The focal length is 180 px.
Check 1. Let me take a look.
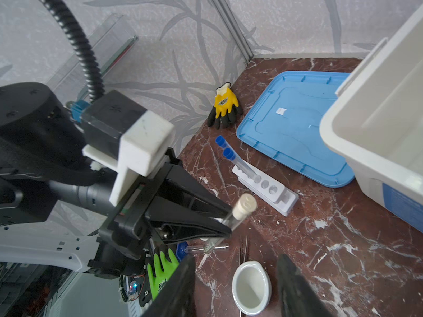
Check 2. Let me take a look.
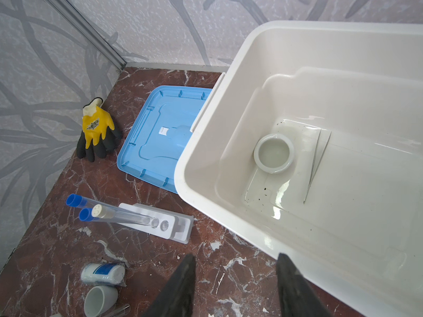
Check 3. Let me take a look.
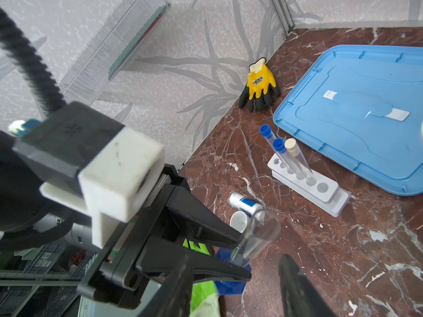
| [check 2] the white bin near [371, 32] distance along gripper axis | 155 millimetres. |
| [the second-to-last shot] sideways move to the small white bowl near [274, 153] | Right by 82 millimetres. |
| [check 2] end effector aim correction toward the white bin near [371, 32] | Right by 143 millimetres, up by 114 millimetres. |
